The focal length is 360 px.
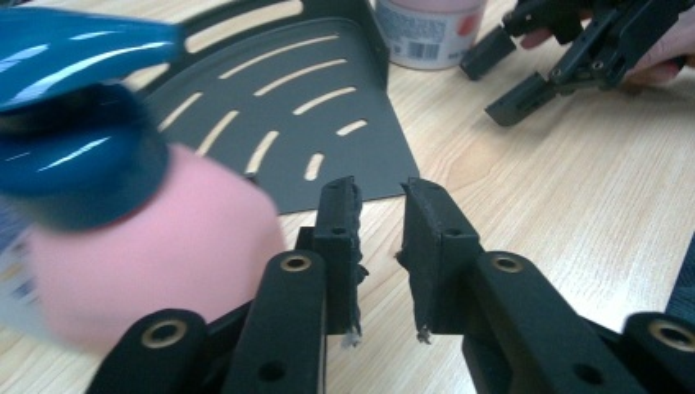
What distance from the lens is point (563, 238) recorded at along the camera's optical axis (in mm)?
208

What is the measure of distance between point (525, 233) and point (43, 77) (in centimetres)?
22.1

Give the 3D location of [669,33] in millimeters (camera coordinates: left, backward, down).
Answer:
(-197, -217, -100)

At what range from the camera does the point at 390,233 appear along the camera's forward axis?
0.210m

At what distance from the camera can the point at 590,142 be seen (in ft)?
0.836

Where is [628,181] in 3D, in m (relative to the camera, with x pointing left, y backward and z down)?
(-0.186, -0.233, -0.011)

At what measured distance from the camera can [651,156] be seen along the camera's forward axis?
0.246 metres

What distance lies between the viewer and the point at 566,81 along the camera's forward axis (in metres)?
0.217

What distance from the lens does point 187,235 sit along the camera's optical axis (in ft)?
0.326

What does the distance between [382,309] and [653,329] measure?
0.136m

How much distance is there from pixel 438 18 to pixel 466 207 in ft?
0.486

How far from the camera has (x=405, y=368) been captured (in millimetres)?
167

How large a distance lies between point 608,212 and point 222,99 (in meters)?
0.283

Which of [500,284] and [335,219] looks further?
[335,219]

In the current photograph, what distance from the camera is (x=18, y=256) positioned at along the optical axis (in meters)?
0.124

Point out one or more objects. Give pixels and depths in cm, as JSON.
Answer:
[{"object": "glossy blue cap", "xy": [77, 123], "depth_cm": 7.6}]

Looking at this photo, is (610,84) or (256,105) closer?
(610,84)

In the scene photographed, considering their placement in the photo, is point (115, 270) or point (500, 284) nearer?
point (500, 284)
